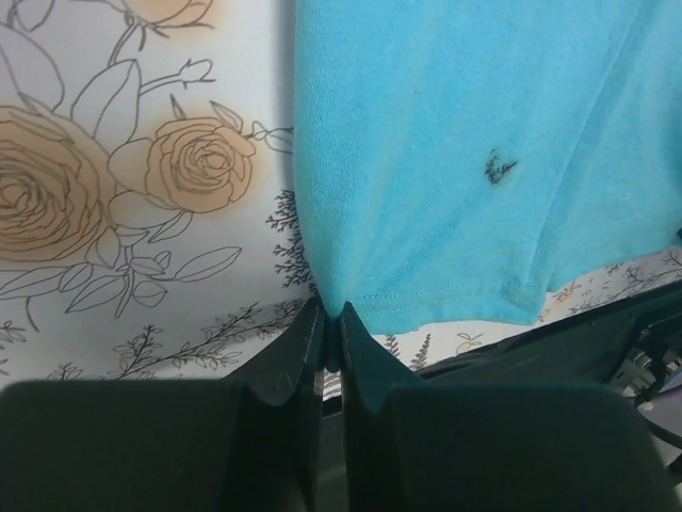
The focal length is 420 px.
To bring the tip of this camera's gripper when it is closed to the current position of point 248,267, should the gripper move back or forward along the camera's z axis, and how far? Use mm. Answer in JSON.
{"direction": "back", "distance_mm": 19}

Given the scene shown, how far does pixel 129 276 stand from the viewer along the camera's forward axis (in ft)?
0.38

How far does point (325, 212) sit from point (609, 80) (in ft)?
0.39

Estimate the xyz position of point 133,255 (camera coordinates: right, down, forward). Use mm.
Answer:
(-54, -1, 113)

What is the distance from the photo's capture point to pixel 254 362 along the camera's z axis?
0.09m

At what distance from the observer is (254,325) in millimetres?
145

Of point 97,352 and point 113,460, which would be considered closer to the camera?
point 113,460

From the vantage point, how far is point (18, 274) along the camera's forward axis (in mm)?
104

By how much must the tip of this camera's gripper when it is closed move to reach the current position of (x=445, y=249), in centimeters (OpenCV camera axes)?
(4.5, -2.2, 1.3)

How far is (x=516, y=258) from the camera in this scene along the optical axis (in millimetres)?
178

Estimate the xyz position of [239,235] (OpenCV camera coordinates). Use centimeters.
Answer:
(-2.7, -0.7, 12.3)

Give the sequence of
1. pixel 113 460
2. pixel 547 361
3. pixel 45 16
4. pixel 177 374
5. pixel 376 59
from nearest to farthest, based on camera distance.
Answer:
pixel 113 460, pixel 45 16, pixel 376 59, pixel 177 374, pixel 547 361

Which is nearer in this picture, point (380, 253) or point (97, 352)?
point (97, 352)

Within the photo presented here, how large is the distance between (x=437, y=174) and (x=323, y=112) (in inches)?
2.05

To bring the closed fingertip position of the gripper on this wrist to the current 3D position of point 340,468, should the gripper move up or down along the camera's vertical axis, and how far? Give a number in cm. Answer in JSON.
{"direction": "down", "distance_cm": 9.7}

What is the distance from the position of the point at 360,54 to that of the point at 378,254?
0.07 metres

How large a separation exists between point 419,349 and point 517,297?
5.1 cm

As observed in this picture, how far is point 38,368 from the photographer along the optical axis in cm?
12.1

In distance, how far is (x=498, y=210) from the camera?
0.546ft

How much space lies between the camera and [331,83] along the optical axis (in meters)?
0.11

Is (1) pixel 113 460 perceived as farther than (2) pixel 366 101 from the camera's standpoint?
No

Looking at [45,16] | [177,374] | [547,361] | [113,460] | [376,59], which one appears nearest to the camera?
[113,460]

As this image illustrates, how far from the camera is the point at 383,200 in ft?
0.45

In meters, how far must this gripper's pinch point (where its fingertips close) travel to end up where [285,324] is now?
0.02

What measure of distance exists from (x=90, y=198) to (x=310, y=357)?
6.6cm

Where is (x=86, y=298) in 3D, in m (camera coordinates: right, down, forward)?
(-0.068, 0.011, 0.115)

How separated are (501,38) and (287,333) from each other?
0.11m
